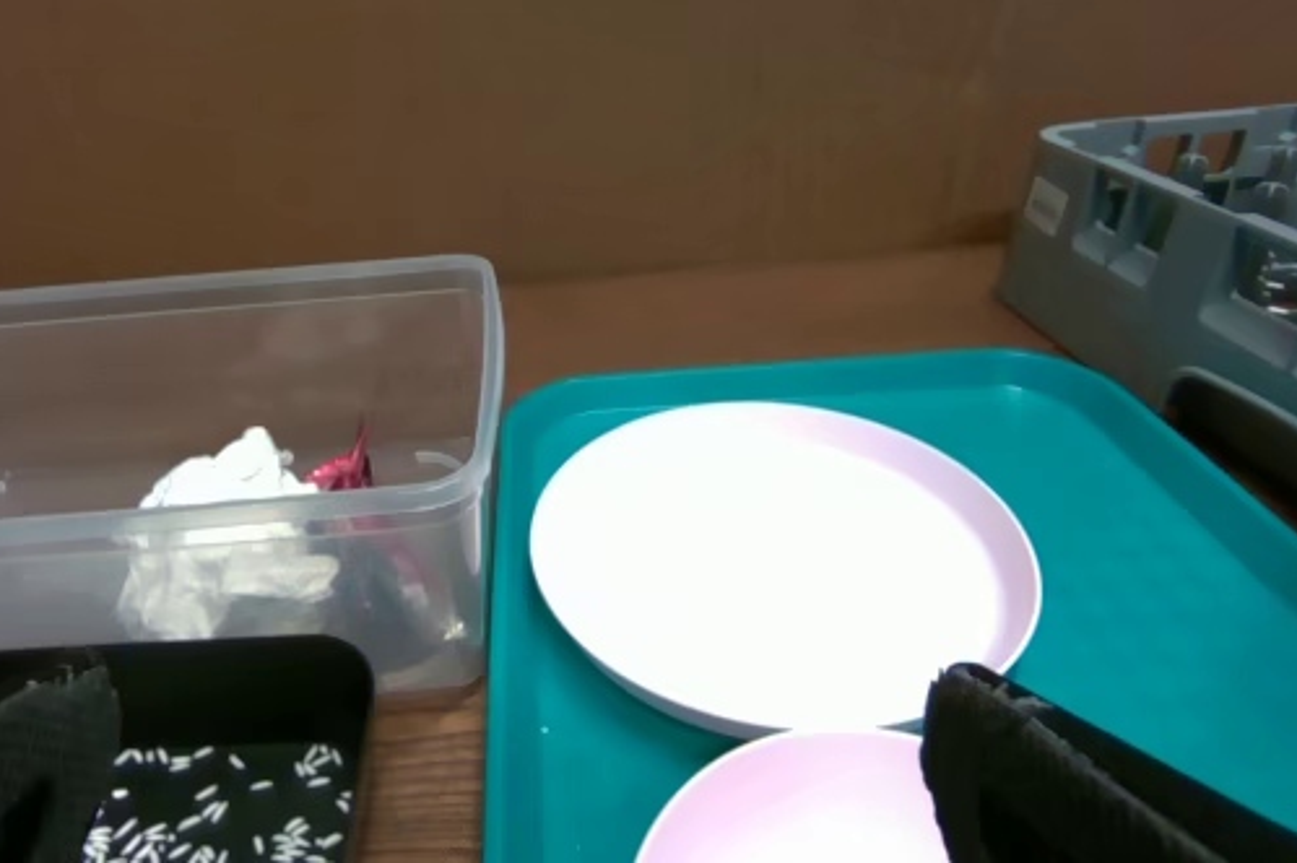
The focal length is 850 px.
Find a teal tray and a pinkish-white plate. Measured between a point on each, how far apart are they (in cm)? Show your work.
Teal tray: pixel (1189, 653), depth ~ 28.9 cm
Pinkish-white plate: pixel (786, 562), depth ~ 33.7 cm
Difference in the image plane ~ 12.7 cm
Depth difference = 33.7 - 28.9 = 4.8 cm
Distance = sqrt(difference in the image plane**2 + depth difference**2) = sqrt(12.7**2 + 4.8**2) = 13.6 cm
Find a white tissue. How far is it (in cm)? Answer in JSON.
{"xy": [201, 567], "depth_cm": 25.2}
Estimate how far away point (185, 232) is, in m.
0.618
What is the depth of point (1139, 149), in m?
0.509
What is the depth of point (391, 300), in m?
0.397
